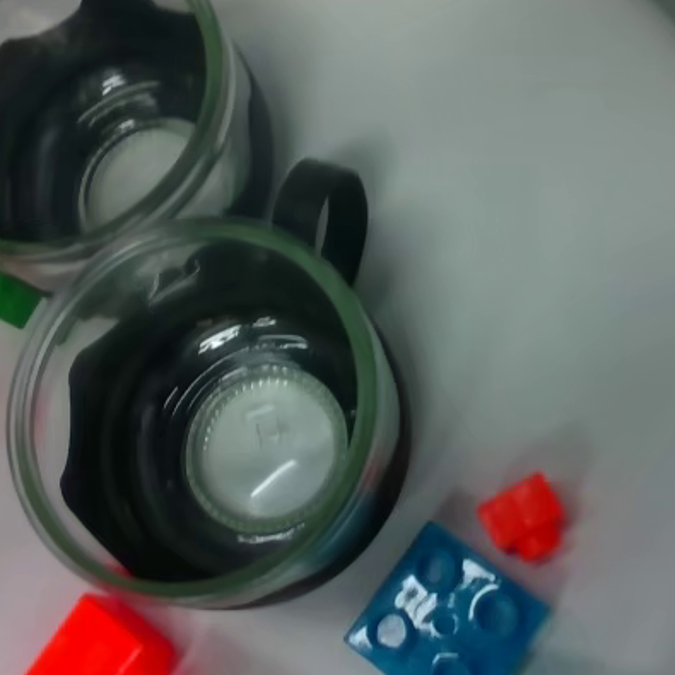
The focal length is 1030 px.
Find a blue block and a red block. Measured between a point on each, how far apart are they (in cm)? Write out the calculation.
Blue block: at (448, 628), depth ~ 21.2 cm
Red block: at (106, 655), depth ~ 22.3 cm
Difference across the image ~ 7.3 cm
Depth difference = 22.3 - 21.2 = 1.1 cm
Distance = sqrt(difference across the image**2 + depth difference**2) = sqrt(7.3**2 + 1.1**2) = 7.4 cm
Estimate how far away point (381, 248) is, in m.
0.25
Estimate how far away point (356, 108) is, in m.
0.26
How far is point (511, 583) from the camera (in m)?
0.21
